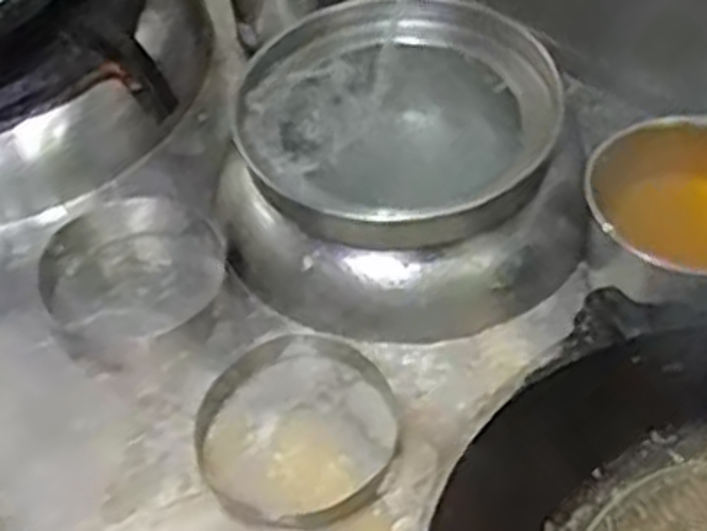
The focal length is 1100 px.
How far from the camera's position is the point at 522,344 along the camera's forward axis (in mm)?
1030

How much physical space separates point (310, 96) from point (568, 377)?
0.428m

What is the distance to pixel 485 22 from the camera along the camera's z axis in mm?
1092

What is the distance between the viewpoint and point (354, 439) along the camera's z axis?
0.986 metres

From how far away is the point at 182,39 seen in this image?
4.182ft

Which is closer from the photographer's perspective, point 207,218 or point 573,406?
point 573,406

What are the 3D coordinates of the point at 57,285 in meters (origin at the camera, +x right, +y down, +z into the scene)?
(-0.293, 0.021, 1.123)

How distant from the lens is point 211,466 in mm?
983

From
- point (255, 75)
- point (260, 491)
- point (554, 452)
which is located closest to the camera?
point (554, 452)

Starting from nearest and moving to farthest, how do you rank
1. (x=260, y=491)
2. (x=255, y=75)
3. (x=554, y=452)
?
1. (x=554, y=452)
2. (x=260, y=491)
3. (x=255, y=75)

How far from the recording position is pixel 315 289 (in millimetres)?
1055

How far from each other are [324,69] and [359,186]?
0.146 meters

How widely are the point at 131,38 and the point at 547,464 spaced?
647mm

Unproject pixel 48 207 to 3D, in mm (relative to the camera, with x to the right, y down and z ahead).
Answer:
(-317, -60, 1185)

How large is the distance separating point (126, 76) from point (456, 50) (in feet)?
1.132

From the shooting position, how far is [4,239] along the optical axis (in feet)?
3.864

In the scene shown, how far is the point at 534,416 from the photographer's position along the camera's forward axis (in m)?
0.797

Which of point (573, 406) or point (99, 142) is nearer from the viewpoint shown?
point (573, 406)

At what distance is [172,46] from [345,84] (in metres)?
0.273

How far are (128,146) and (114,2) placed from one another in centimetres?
14.9

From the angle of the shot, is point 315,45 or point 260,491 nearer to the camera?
point 260,491

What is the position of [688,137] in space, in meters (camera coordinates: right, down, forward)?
(0.310, -0.119, 1.000)

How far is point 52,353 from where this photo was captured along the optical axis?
3.520ft
